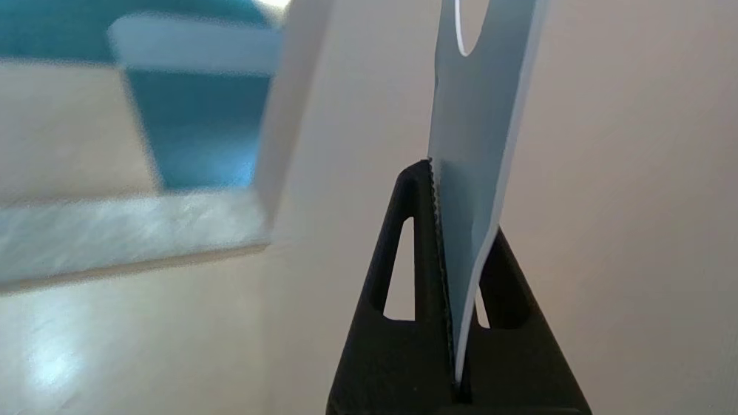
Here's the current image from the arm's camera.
farther from lens, point x=29, y=139 or point x=299, y=325 = Point x=29, y=139
farthest of point x=52, y=387 and point x=86, y=290 = Point x=86, y=290
farthest of point x=154, y=410 and point x=615, y=113 = Point x=154, y=410
depth at point x=240, y=48 = 2151 millimeters
distance from point x=240, y=48 to point x=615, y=113 = 2132 millimeters
